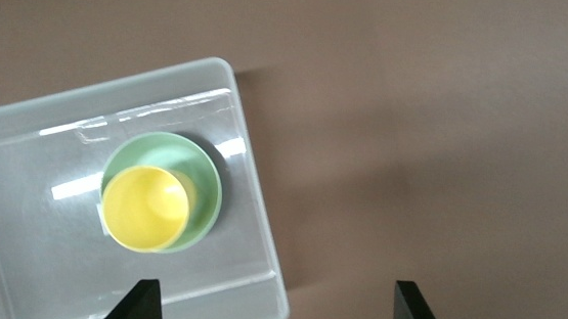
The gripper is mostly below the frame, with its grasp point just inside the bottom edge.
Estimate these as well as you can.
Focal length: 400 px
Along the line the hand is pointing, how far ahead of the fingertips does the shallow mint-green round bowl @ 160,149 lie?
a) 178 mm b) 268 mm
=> b
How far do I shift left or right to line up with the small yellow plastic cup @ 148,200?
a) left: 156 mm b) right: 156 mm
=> a
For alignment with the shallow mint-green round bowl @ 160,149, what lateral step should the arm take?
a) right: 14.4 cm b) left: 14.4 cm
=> b
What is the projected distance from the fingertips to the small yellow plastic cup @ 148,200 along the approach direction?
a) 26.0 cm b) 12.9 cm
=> a
